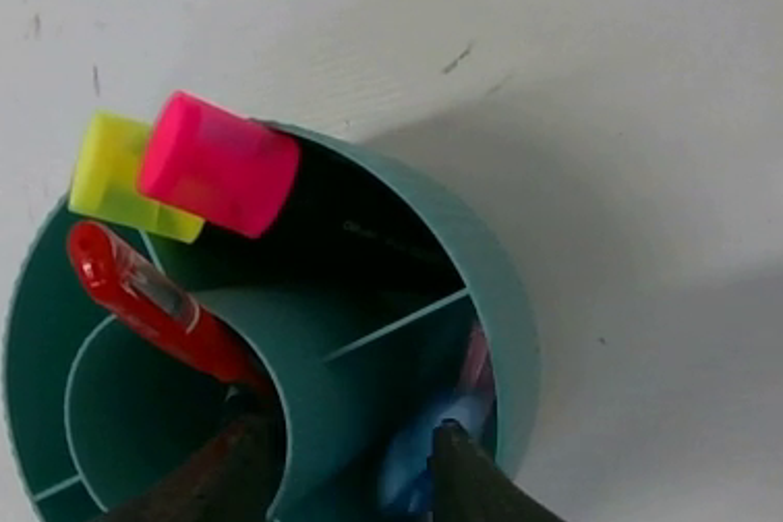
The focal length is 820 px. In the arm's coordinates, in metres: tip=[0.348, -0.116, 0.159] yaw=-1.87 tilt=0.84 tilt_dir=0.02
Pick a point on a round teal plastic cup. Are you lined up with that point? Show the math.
Round teal plastic cup: at (104, 411)
Spot straight below the gripper: (463, 374)
Gap right in the image ≈ -0.080 m
Gap up in the image ≈ -0.006 m
Image right, in the arm's axes = (cos(yaw), sin(yaw)) = (cos(-1.87), sin(-1.87)) = (-0.295, -0.956)
Image up, in the arm's axes = (-sin(yaw), cos(yaw)) = (0.956, -0.295)
Move = gap right × image right + gap up × image up = -0.080 × (-0.295, -0.956) + (-0.006) × (0.956, -0.295) = (0.018, 0.078) m
Goal = tip + move = (0.348, -0.116) + (0.018, 0.078) = (0.366, -0.038) m
Length of the move = √(0.018² + 0.078²) = 0.080 m
Lined up (within 0.02 m)? 0.080 ≥ 0.02, so no
